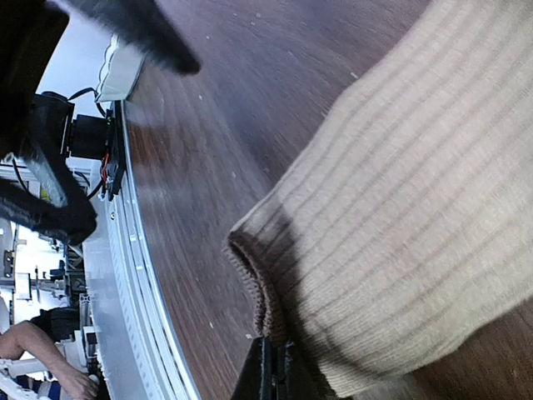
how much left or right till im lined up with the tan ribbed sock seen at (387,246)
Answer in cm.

right 3.0

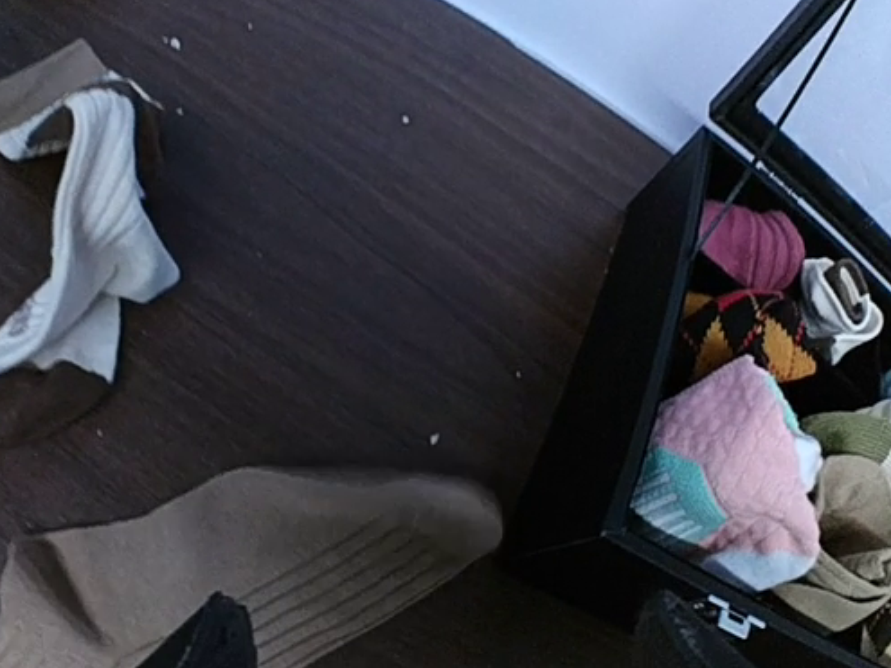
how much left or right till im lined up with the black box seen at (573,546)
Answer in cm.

right 4.4

